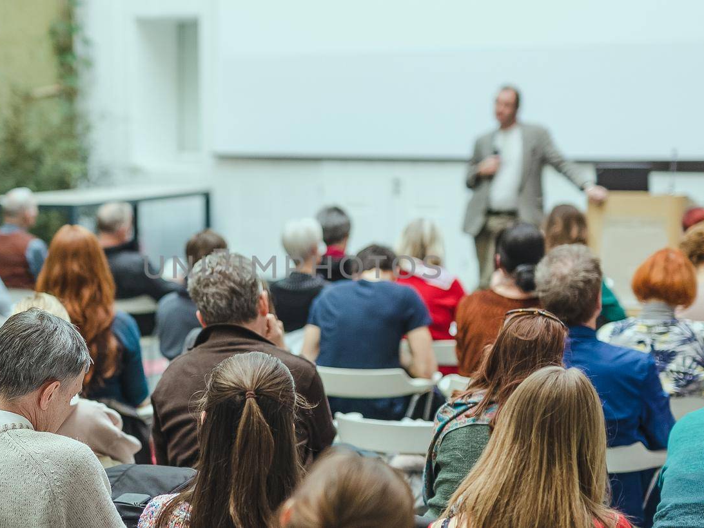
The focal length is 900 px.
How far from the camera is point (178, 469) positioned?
2.20 metres

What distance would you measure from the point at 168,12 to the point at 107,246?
4613 millimetres

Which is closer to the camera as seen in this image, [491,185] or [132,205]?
[491,185]

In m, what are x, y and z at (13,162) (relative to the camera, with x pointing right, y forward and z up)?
(-3.26, 8.52, 0.99)

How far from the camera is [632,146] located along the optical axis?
7.37 m

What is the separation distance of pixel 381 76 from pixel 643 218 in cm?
356

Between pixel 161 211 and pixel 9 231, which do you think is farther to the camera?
pixel 161 211

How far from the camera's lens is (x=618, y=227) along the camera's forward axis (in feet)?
17.2

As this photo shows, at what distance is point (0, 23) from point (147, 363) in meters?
4.00

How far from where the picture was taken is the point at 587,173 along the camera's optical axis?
24.6ft

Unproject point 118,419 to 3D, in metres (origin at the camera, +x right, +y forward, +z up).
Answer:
(-0.67, 2.55, -0.45)

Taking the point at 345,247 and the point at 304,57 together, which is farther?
the point at 304,57

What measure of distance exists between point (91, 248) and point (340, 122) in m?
5.32

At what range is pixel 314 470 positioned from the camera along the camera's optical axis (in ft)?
4.29

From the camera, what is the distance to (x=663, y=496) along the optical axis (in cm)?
223

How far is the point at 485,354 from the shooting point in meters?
2.27

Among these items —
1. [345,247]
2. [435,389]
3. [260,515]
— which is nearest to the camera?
[260,515]

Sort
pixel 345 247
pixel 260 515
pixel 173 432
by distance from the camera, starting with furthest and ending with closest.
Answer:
pixel 345 247, pixel 173 432, pixel 260 515

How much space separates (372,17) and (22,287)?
421 cm

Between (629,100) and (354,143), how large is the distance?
2.40 metres

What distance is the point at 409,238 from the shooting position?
15.7 feet

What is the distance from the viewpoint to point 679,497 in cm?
217

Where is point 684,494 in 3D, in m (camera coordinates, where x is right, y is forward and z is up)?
(0.78, 2.17, -0.54)
